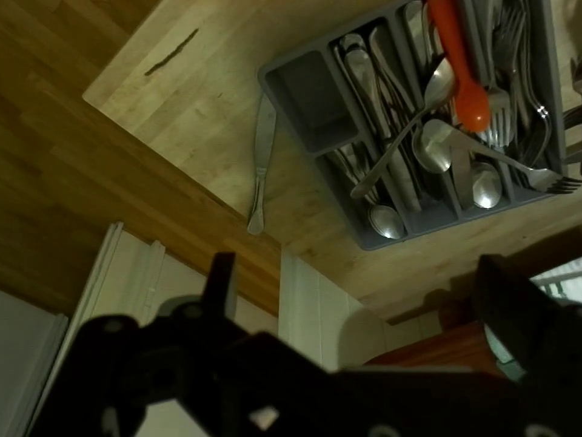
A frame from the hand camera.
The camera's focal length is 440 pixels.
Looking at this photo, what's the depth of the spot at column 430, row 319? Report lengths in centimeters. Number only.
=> 82.1
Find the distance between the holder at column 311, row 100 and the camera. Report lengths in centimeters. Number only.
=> 49.9
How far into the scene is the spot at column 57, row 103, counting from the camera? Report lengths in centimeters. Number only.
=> 152.5
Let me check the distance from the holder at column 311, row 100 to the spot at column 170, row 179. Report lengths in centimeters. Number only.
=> 138.2
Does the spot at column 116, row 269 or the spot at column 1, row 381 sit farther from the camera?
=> spot at column 1, row 381
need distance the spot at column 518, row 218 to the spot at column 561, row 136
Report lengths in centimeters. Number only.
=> 17.8
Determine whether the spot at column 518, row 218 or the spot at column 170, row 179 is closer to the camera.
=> spot at column 518, row 218
